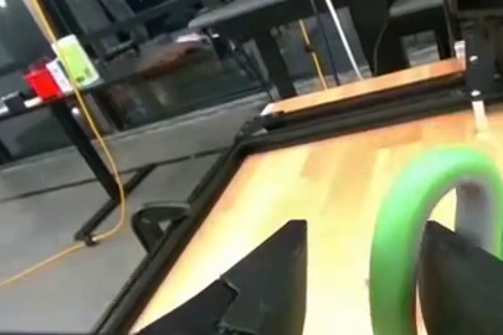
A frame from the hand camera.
the scissor handles at (492, 235) horizontal side vs hand:
right
